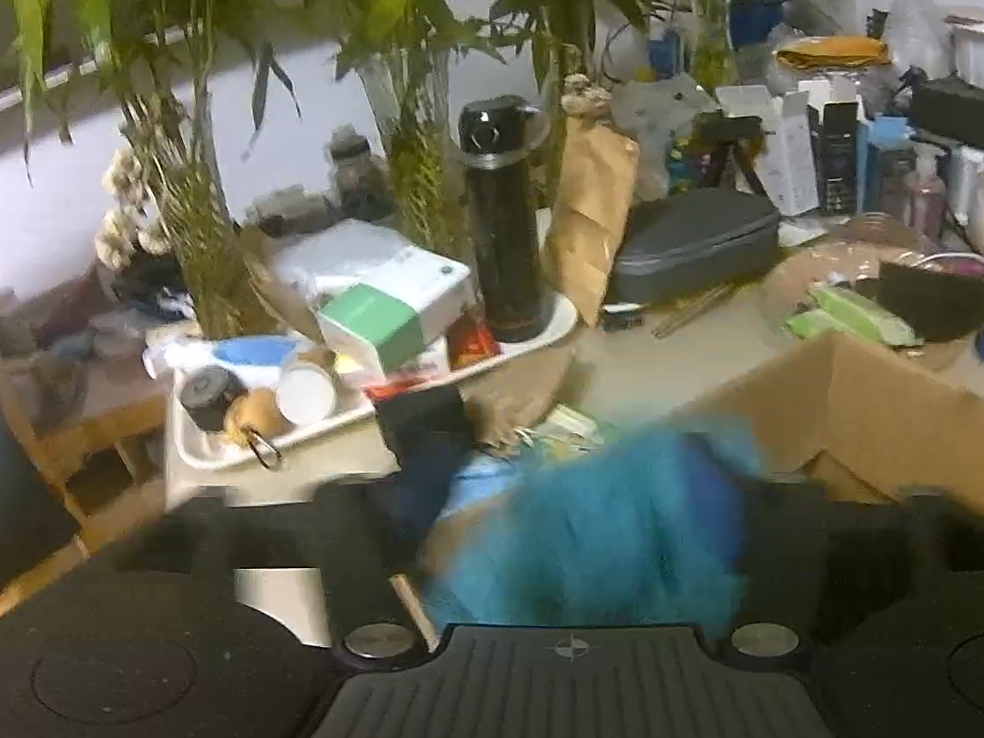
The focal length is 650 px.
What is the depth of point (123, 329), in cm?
75.5
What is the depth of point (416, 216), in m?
0.706
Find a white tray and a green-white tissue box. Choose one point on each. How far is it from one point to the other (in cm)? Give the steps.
White tray: pixel (204, 451), depth ≈ 53.2 cm
Green-white tissue box: pixel (408, 301), depth ≈ 58.3 cm
Gap across the image ≈ 24.2 cm
Depth gap = 58.3 - 53.2 = 5.1 cm
Straight-line distance = sqrt(gap across the image^2 + depth gap^2) = sqrt(24.2^2 + 5.1^2) = 24.7 cm
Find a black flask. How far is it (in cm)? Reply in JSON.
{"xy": [500, 131], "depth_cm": 56.4}
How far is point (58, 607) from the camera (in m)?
0.052
